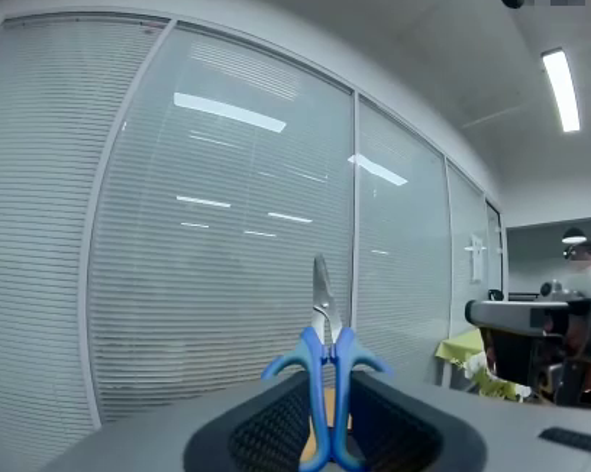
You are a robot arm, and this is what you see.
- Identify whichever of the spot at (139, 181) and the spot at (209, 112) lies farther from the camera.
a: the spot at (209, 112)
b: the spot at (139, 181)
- a
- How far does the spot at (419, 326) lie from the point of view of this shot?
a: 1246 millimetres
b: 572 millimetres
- a
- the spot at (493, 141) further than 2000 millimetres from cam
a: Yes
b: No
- a
